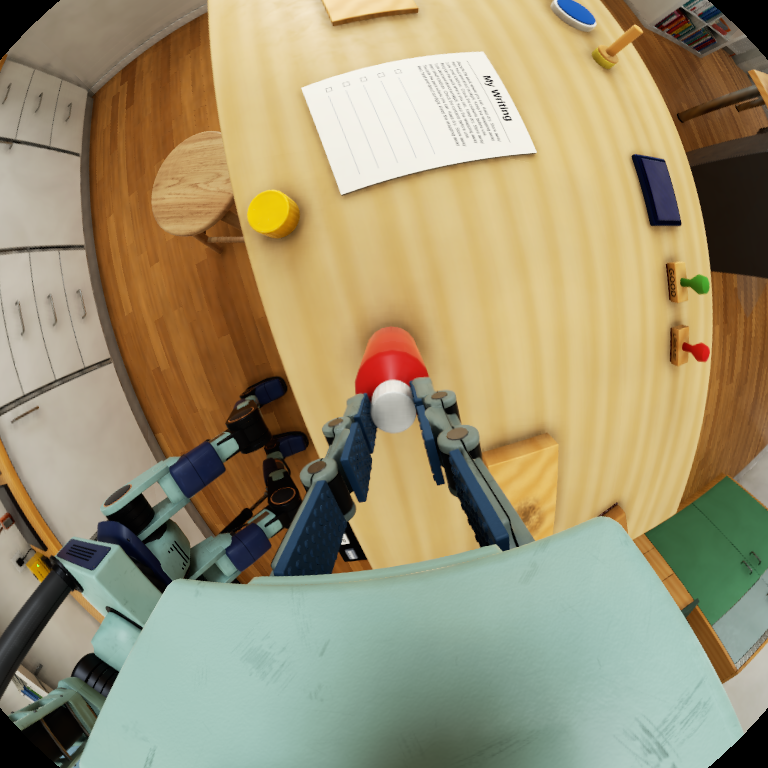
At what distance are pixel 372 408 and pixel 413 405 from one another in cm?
2.4

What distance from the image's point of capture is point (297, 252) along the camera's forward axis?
306mm

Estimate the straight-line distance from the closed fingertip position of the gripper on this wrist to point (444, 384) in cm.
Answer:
19.5

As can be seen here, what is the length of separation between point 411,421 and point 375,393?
1.10 inches

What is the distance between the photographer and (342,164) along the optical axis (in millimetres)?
268

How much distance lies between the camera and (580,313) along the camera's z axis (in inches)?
12.56

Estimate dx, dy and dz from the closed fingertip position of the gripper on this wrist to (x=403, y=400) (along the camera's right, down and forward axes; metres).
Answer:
(0.006, -0.010, 0.004)

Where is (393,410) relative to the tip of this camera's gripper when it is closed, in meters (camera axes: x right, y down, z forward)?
(0.000, -0.004, 0.007)

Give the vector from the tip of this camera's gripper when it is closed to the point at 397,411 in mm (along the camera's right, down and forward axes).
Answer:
(3, -3, 7)

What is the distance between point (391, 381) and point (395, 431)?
0.032m

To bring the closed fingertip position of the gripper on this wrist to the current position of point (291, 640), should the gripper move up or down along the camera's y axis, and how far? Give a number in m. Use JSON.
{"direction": "down", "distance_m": 0.019}

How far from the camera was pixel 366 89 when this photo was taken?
0.765 ft

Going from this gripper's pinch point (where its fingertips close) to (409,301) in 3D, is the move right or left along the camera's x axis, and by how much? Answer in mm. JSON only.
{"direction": "right", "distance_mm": 23}

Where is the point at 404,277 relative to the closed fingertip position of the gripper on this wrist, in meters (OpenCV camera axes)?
(0.017, -0.135, 0.145)

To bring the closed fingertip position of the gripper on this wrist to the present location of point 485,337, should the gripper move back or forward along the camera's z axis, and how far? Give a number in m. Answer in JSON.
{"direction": "forward", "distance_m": 0.164}

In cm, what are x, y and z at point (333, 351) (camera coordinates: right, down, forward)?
(-5.8, -3.7, 34.2)

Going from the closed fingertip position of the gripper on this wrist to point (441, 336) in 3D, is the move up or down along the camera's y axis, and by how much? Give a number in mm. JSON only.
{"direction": "up", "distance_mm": 73}

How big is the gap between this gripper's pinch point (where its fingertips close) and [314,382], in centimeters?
20.6

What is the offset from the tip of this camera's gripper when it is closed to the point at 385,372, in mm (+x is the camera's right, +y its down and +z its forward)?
(-4, -27, 30)

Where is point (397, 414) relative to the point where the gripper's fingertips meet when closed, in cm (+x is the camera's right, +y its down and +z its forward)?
(0.3, -0.2, 0.7)
